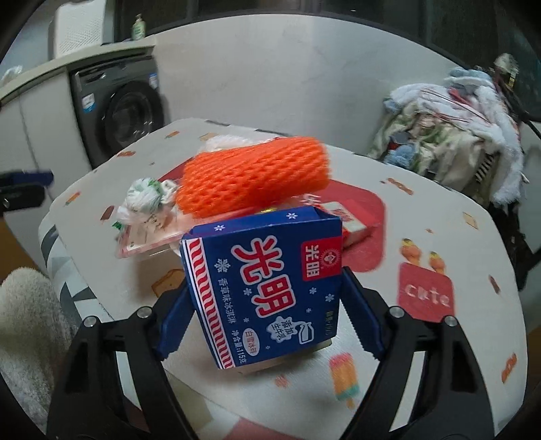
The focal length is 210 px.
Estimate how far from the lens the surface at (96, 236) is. 23.4 cm
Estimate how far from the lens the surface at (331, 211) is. 23.5 cm
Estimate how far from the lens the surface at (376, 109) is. 92.8 cm
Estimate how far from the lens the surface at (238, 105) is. 107.3 cm
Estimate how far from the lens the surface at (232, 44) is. 82.7 cm
